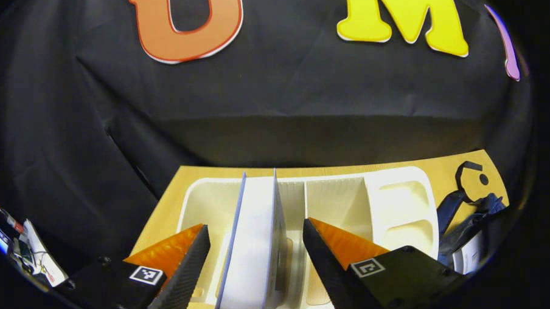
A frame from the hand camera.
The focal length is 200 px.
The spot at pixel <281, 193>: more than 31 cm from the lens or not?

No

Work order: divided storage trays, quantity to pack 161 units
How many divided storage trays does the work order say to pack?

161 units

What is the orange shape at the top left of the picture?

Part of a large cut-out letter

Is the spot at pixel <319, 84> in front of the point @ <397, 203>, as seen from the camera?

No

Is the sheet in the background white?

No, the sheet in the background is black.

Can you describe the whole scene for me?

A gripper with black and orange fingers reaches over a cream-coloured tray with several compartments, which sits on a tan surface. A pale, flat-sided object stands upright between the fingers. Behind it hangs a black sheet decorated with large, colourful letters.

